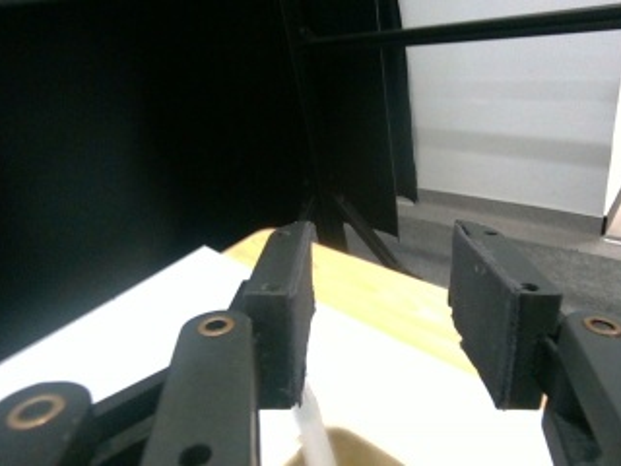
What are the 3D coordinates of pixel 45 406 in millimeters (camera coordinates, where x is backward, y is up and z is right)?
(-56, -22, -33)

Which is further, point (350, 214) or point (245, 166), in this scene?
point (350, 214)

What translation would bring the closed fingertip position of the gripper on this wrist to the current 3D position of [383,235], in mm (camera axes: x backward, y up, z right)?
(-1628, -3, 288)

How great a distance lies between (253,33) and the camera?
3.966 feet

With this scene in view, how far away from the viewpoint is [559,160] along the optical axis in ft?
4.612

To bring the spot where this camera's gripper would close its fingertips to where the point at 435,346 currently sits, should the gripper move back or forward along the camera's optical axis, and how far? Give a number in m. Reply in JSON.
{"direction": "forward", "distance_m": 0.242}

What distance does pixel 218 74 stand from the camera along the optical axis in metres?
1.150

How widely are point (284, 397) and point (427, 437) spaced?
22.3 cm

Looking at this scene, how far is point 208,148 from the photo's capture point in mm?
1167

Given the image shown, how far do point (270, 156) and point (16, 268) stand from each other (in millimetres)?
722

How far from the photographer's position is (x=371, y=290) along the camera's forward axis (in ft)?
1.444

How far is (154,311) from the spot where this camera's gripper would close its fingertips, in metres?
0.400

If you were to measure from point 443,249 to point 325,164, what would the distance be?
1.884 feet

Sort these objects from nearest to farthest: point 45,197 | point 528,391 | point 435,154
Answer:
point 528,391, point 45,197, point 435,154

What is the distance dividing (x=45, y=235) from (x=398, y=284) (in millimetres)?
802

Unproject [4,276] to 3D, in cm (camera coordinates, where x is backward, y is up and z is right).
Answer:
(-88.0, -8.7, -60.3)

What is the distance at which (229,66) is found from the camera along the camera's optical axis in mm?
1174

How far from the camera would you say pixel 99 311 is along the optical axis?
0.478 m

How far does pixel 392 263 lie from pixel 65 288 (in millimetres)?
896

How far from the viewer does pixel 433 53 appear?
155.0 cm

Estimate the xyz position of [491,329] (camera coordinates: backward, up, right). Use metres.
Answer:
(-0.080, -0.019, 0.036)

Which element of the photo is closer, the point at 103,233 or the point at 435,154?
the point at 103,233

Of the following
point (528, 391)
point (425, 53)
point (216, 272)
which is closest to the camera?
point (528, 391)

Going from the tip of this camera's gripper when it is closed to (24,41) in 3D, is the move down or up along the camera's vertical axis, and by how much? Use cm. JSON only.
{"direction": "up", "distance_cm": 36.4}

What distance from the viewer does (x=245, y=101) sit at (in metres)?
1.233

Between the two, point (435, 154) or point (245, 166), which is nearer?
point (245, 166)

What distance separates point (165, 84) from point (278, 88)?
0.385 m
